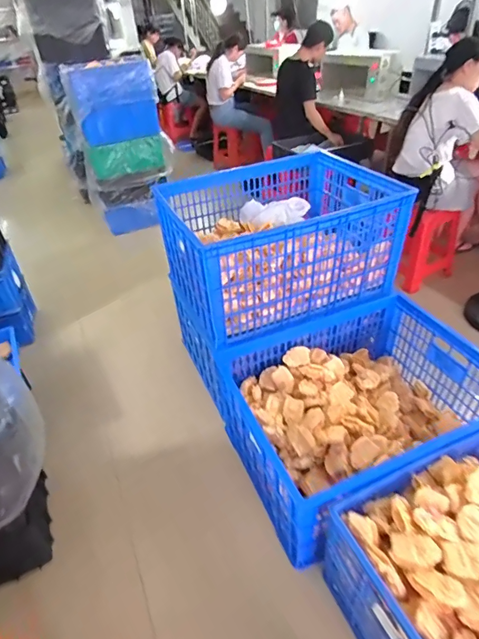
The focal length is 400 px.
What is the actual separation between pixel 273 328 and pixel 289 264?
0.869 ft

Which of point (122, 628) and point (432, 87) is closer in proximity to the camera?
point (122, 628)

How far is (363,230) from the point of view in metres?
1.494

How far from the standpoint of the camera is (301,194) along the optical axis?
201.4 centimetres

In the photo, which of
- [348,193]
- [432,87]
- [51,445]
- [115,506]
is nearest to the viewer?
[115,506]

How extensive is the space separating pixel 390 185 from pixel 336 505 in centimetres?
116.5

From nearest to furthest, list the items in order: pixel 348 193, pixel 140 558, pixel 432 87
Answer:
pixel 140 558, pixel 348 193, pixel 432 87

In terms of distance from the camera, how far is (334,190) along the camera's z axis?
1838 millimetres

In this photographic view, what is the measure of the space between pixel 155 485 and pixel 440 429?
1055 mm

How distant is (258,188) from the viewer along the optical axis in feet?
6.207

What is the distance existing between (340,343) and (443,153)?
3.852 ft

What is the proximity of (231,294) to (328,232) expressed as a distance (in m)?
0.390

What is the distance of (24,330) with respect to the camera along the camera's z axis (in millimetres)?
1992

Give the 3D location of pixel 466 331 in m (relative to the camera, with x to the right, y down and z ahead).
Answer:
(1.200, 0.062, 2.176)

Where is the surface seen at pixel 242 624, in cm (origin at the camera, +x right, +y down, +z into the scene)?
(0.9, 88.8, 118.1)

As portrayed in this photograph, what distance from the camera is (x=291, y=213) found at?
1807 millimetres

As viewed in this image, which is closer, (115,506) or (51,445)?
(115,506)

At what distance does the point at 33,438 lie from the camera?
119.2 centimetres

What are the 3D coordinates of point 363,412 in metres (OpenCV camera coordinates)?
(0.407, 0.305, 1.337)

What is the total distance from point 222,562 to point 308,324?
2.884 ft

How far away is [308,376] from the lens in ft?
4.835

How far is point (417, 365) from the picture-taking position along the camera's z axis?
1.682 m

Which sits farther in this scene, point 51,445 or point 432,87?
point 432,87
